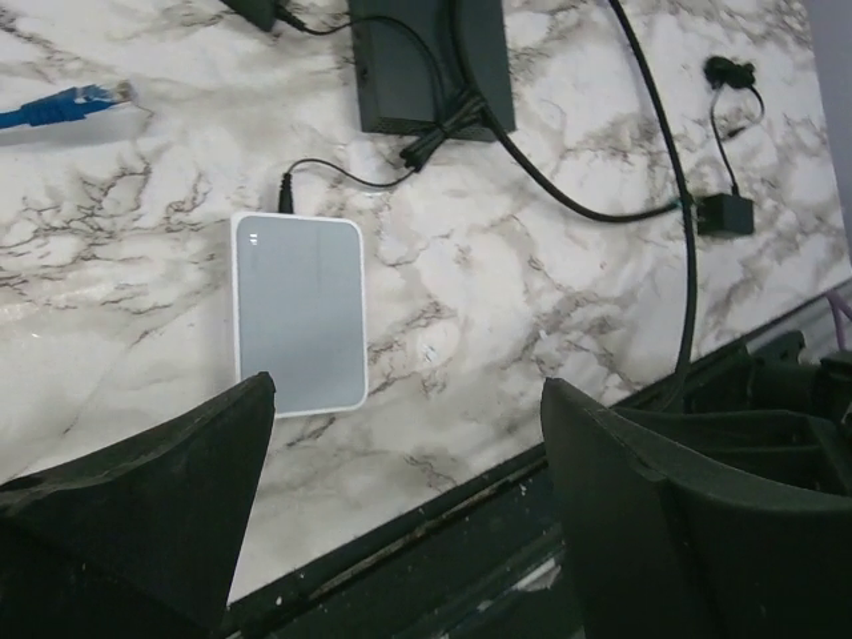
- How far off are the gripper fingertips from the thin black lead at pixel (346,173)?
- 19.5 cm
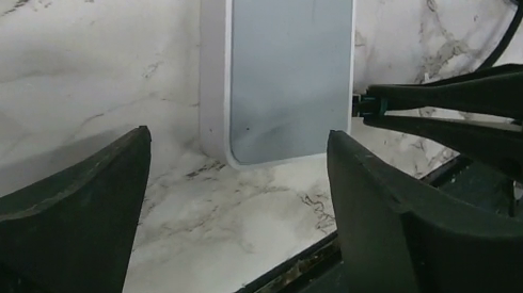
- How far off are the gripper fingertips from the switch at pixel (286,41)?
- 5.2 cm
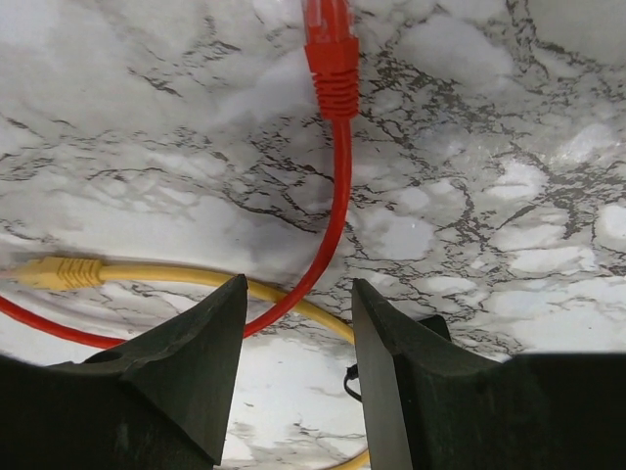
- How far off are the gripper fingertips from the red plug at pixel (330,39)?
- 8.7 cm
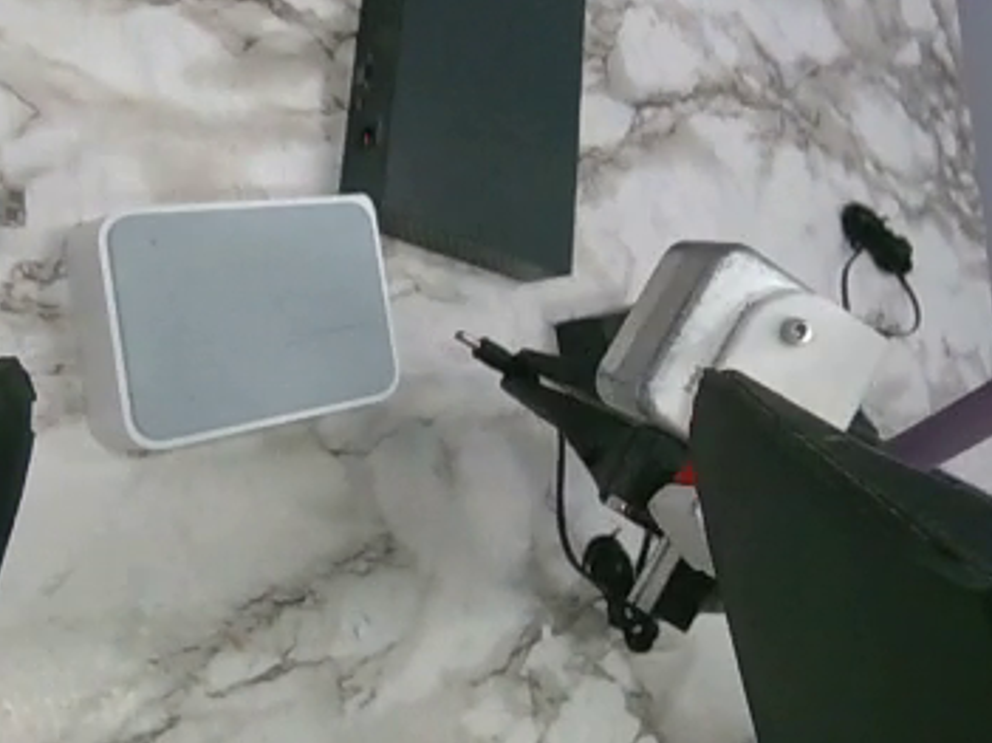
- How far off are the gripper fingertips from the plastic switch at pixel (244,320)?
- 19.3 cm
